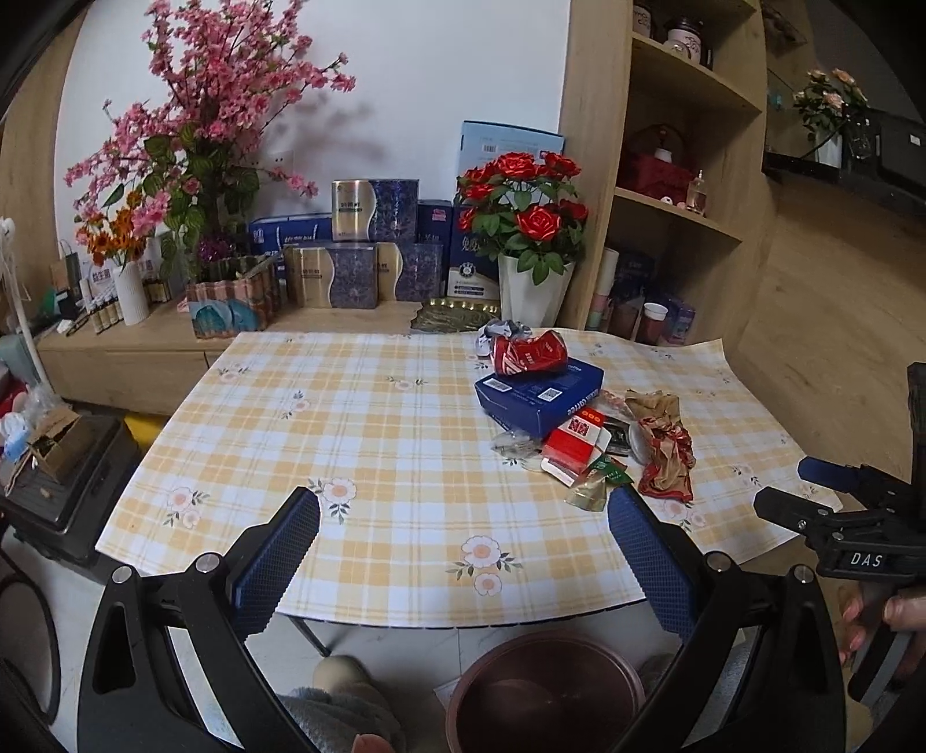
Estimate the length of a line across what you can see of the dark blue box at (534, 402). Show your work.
Physical span ≈ 15.6 cm
Endpoints: (488, 413), (600, 389)
Apparent span = sqrt((600 - 488)^2 + (413 - 389)^2) = 115 px
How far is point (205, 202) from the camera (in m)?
0.705
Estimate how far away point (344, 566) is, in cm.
30.5
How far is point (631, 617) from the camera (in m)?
0.685
